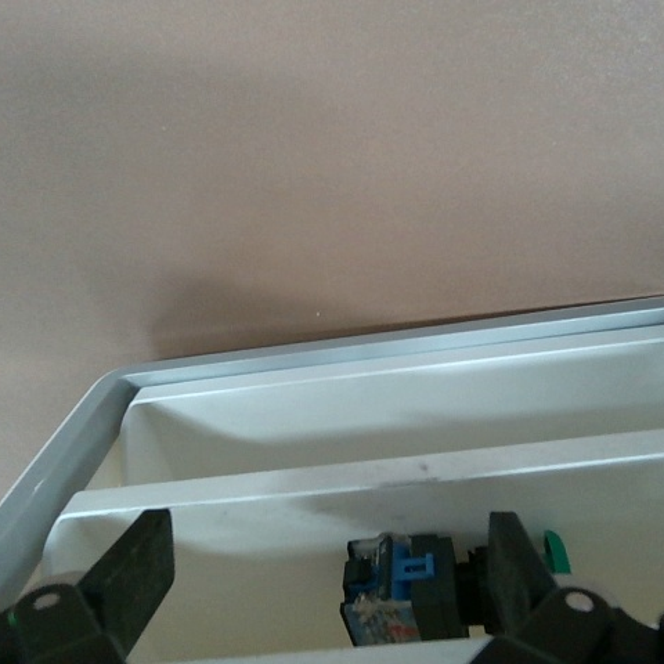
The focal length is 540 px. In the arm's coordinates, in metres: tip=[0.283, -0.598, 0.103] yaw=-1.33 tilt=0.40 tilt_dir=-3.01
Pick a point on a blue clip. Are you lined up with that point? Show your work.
Blue clip: at (406, 591)
Where the gripper would land: (336, 497)
Gap right in the image ≈ 0.023 m
Gap up in the image ≈ -0.031 m
Image right, in the arm's axes = (cos(yaw), sin(yaw)) = (cos(-1.33), sin(-1.33)) = (0.238, -0.971)
Image up, in the arm's axes = (-sin(yaw), cos(yaw)) = (0.971, 0.238)
Move = gap right * image right + gap up * image up = 0.023 * (0.238, -0.971) + (-0.031) * (0.971, 0.238) = (-0.025, -0.030) m
New position = tip + move = (0.283, -0.598) + (-0.025, -0.030) = (0.258, -0.628) m
Length of the move = sqrt((-0.025)^2 + (-0.030)^2) = 0.039 m
Lined up (within 0.02 m)? 0.039 >= 0.02, so no
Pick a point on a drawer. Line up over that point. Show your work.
Drawer: at (418, 484)
Where the gripper would land: (336, 497)
Gap right in the image ≈ 0.027 m
Gap up in the image ≈ 0.005 m
Image right, in the arm's axes = (cos(yaw), sin(yaw)) = (cos(-1.33), sin(-1.33)) = (0.238, -0.971)
Image up, in the arm's axes = (-sin(yaw), cos(yaw)) = (0.971, 0.238)
Move = gap right * image right + gap up * image up = 0.027 * (0.238, -0.971) + 0.005 * (0.971, 0.238) = (0.011, -0.025) m
New position = tip + move = (0.283, -0.598) + (0.011, -0.025) = (0.294, -0.623) m
Length of the move = sqrt(0.011^2 + (-0.025)^2) = 0.027 m
Lined up to begin with (within 0.02 m)? 0.027 >= 0.02, so no
